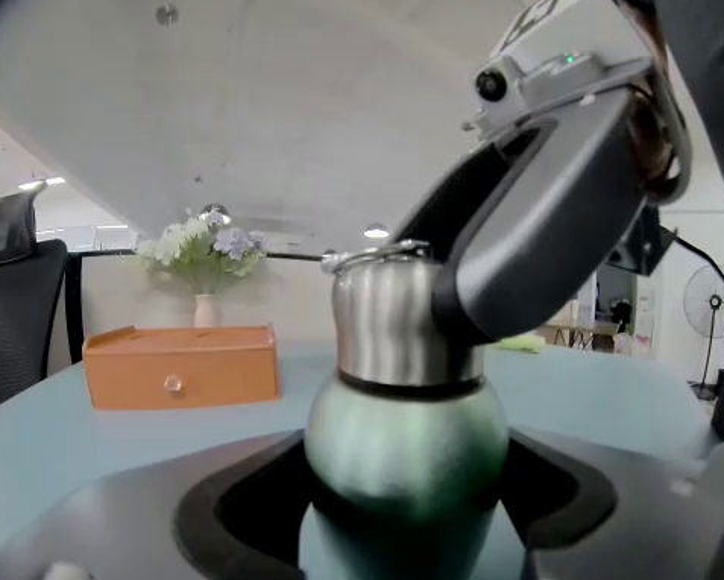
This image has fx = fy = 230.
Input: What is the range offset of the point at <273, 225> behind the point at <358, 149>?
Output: The point at <273, 225> is 1.26 meters farther back.
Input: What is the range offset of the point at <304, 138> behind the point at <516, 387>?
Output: The point at <304, 138> is 2.92 meters farther back.
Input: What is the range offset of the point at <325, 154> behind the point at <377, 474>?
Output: The point at <325, 154> is 3.45 meters farther back.
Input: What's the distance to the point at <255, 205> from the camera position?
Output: I'd say 4.78 meters.
